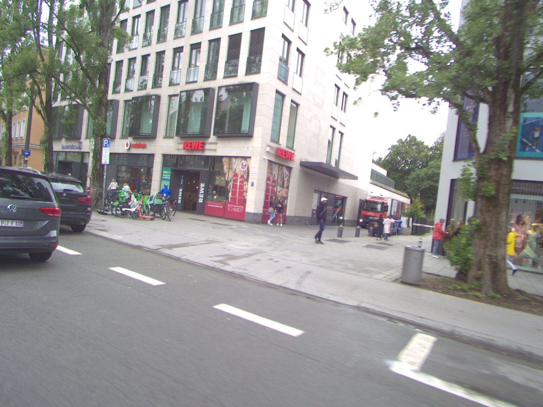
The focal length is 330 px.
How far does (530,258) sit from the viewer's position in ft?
42.4

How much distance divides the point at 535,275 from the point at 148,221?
1581cm

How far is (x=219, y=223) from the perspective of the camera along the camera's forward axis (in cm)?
1848

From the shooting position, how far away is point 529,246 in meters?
13.1

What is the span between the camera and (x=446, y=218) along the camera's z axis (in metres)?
15.1

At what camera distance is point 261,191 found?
2083cm

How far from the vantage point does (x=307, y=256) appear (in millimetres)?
10286

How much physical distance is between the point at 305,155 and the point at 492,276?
1850 centimetres

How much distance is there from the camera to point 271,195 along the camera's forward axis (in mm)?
21361

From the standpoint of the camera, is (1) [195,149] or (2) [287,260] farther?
(1) [195,149]

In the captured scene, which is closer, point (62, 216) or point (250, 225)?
point (62, 216)

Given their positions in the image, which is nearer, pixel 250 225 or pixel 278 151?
pixel 250 225

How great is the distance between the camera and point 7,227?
518 centimetres

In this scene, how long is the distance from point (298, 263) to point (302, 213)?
54.2 ft

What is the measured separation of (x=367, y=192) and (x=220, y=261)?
3185 centimetres

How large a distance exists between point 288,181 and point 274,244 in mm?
11487

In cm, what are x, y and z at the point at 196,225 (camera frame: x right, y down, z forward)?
(-352, 100, 1606)

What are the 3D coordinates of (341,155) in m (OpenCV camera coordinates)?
(6.48, -4.23, 30.65)

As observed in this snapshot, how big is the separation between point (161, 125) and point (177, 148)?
2705mm

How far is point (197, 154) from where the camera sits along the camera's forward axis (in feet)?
77.6

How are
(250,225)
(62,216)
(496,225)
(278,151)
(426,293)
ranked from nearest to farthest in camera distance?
(62,216) < (426,293) < (496,225) < (250,225) < (278,151)

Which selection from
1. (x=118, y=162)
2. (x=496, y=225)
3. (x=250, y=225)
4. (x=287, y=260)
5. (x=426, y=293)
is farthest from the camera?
(x=118, y=162)

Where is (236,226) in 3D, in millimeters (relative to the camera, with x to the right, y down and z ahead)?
(-1858, 1150, 17770)
